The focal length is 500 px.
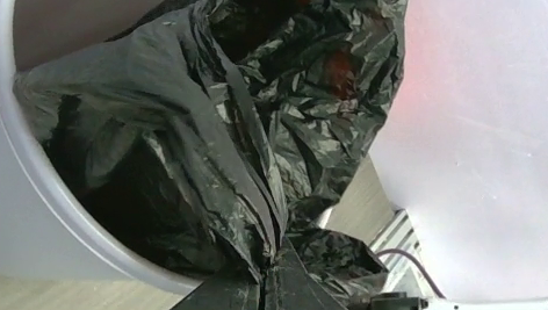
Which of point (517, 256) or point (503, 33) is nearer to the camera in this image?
point (503, 33)

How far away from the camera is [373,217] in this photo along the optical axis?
896 millimetres

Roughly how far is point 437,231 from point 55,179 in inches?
33.57

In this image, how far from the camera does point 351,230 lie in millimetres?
838

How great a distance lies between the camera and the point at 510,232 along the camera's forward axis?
0.87 m

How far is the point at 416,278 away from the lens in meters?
0.95

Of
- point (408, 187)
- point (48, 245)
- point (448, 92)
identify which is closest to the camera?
point (48, 245)

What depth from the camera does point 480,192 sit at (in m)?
0.88

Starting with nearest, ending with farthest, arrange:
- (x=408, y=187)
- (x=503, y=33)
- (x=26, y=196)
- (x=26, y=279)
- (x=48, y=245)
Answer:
(x=26, y=196) < (x=48, y=245) < (x=26, y=279) < (x=503, y=33) < (x=408, y=187)

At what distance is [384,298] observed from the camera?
0.67m

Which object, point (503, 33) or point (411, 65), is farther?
point (411, 65)

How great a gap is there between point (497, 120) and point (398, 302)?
35.8 cm

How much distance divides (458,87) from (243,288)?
32.16 inches

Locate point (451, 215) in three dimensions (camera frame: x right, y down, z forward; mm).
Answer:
(328, 112, 925)

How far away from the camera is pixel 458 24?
805 millimetres

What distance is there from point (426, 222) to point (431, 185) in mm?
79

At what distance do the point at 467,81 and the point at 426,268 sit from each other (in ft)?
1.26

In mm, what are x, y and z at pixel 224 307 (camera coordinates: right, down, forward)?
(-8, 26, 85)

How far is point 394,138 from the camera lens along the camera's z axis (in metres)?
0.94

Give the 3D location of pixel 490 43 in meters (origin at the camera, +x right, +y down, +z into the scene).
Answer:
(0.336, -0.172, 0.786)

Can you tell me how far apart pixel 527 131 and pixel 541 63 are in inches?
4.30

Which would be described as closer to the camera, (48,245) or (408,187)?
(48,245)

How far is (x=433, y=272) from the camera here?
986mm
